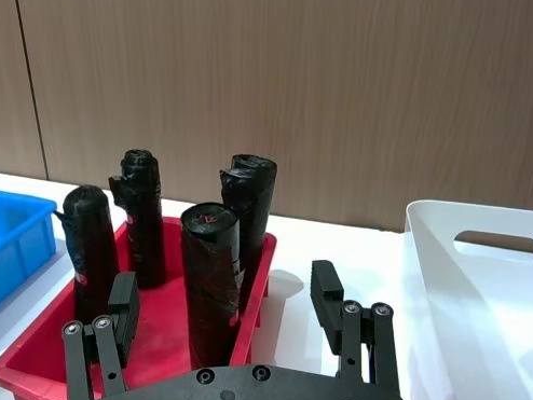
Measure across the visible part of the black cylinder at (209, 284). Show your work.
Real size ≈ 4.2 cm
Endpoints: (186, 286), (240, 283)
Apparent size = √((240 − 186)² + (286 − 283)²) = 54 px
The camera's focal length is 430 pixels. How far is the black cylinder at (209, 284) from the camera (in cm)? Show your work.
Distance = focal length × real size ÷ apparent size = 430 × 4.2 ÷ 54 = 33.4 cm
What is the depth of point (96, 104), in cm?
67.4
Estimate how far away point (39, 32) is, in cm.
65.9
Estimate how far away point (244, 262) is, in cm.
43.7
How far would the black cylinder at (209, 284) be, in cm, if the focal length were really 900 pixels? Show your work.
Distance = focal length × real size ÷ apparent size = 900 × 4.2 ÷ 54 = 70.0 cm
